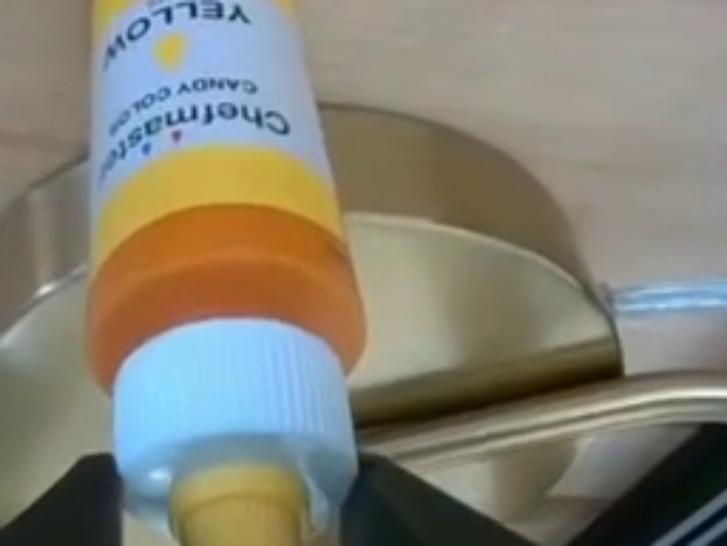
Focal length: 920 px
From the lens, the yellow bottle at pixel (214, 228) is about 0.10 m away.
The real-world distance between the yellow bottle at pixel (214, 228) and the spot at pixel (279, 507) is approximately 0.03 m.
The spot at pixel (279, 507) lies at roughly 0.09 m from the camera.
